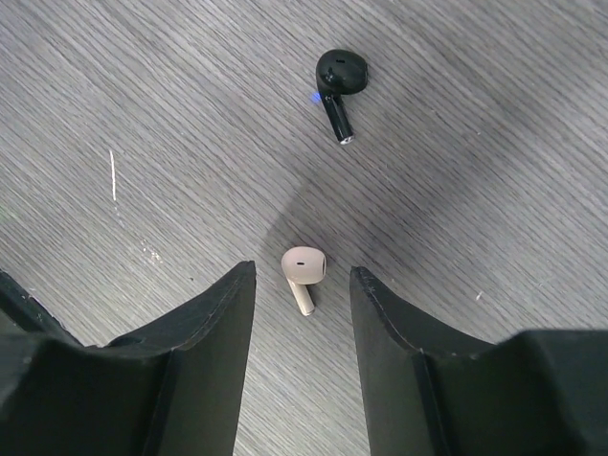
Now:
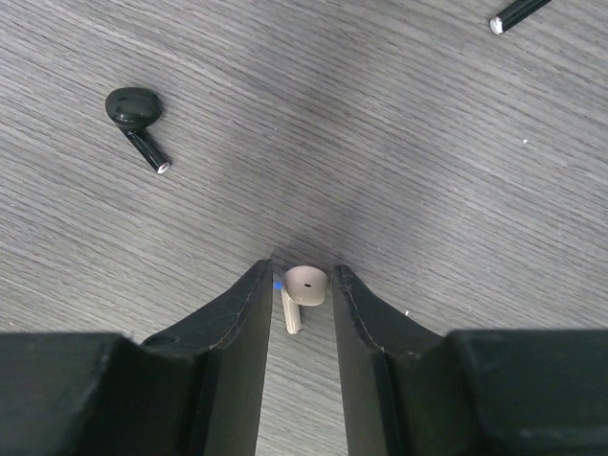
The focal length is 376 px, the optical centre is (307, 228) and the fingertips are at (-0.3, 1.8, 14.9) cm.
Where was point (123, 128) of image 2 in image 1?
[323, 90]
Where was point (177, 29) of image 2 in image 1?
[413, 2]
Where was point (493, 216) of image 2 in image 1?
out of view
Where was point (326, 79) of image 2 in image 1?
[558, 96]
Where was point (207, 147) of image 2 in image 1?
[397, 131]
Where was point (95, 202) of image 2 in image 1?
[261, 153]
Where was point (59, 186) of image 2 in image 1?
[232, 128]
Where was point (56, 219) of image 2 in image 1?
[217, 159]
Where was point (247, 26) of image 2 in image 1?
[491, 17]
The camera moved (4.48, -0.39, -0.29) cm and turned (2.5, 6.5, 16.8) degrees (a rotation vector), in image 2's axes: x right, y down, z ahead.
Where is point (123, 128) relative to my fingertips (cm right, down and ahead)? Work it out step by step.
In image 1: (323, 90)
Lens distortion: small
Without the rotation = (323, 90) rotated by (-2.5, -6.5, -16.8) degrees = (243, 115)
Disparity in x = 243 − 123 = 120 px
Pixels from centre = 243 − 307 = -64 px
Depth = (focal length × move right − pixels from centre × move ahead) / disparity = (376 × 4.48 − (-64) × (-0.29)) / 120 = (1684.48 − 18.56) / 120 = 1665.92 / 120 = 13.9 cm
Right of the camera ≈ -7.0 cm
Down from the camera ≈ -3.7 cm
Offset = (right, down, depth) − fingertips = (-7.0, -3.7, 13.9) − (-0.3, 1.8, 14.9) = (-6.7, -5.5, -1.0) cm
Between the fingers? no
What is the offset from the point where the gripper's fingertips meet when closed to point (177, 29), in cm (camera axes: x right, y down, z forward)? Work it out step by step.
In image 1: (413, 2)
Lens distortion: small
Without the rotation = (413, 2) rotated by (-2.5, -6.5, -16.8) degrees = (303, 13)
Disparity in x = 303 − 177 = 126 px
Pixels from centre = 303 − 307 = -4 px
Depth = (focal length × move right − pixels from centre × move ahead) / disparity = (376 × 4.48 − (-4) × (-0.29)) / 126 = (1684.48 − 1.16) / 126 = 1683.32 / 126 = 13.4 cm
Right of the camera = (x − centre x) × depth / focal length = (177 − 307) × 13.4 / 376 = -4.6 cm
Down from the camera = (y − centre y) × depth / focal length = (29 − 228) × 13.4 / 376 = -7.1 cm
Offset = (right, down, depth) − fingertips = (-4.6, -7.1, 13.4) − (-0.3, 1.8, 14.9) = (-4.3, -8.9, -1.5) cm
Between the fingers? no
